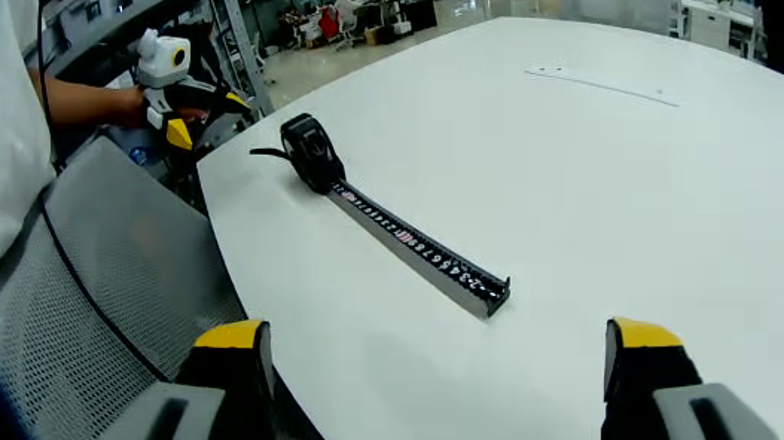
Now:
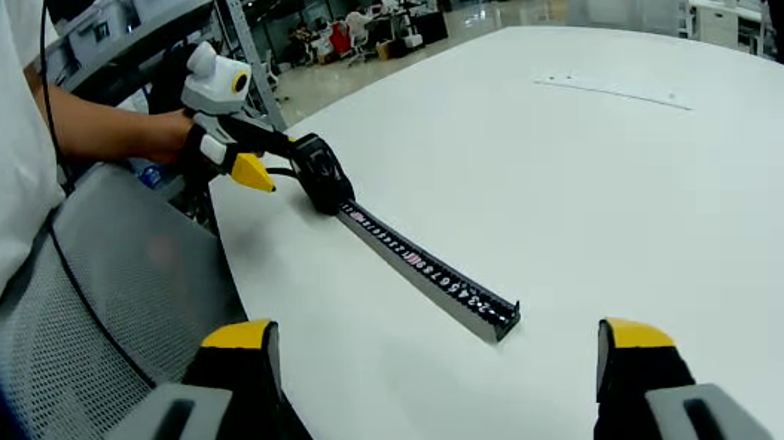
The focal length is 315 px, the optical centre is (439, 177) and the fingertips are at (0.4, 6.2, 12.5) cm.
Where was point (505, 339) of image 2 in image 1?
[495, 314]
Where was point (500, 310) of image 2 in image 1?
[490, 286]
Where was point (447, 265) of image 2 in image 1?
[438, 243]
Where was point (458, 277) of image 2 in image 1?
[450, 254]
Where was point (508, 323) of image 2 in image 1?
[498, 298]
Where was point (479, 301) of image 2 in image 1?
[470, 277]
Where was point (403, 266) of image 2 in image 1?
[395, 244]
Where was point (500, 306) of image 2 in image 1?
[491, 283]
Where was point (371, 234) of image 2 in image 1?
[362, 212]
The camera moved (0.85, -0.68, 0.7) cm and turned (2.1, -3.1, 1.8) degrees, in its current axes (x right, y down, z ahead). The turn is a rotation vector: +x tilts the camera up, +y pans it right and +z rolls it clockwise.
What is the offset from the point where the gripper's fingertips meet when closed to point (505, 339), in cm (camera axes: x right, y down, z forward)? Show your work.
In image 1: (495, 314)
Lens distortion: too large to triangulate
Depth ≈ 18.7 cm
Right of the camera ≈ 4.4 cm
Down from the camera ≈ 10.8 cm
From the fingertips = (right, down, depth) - fingertips = (4.4, 10.8, 18.7) - (0.4, 6.2, 12.5) = (4.0, 4.6, 6.2) cm
Between the fingers? no
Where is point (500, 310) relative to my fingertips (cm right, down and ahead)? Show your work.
In image 1: (490, 286)
Lens distortion: too large to triangulate
Depth ≈ 19.3 cm
Right of the camera ≈ 4.0 cm
Down from the camera ≈ 8.8 cm
From the fingertips = (right, down, depth) - fingertips = (4.0, 8.8, 19.3) - (0.4, 6.2, 12.5) = (3.6, 2.6, 6.8) cm
Between the fingers? no
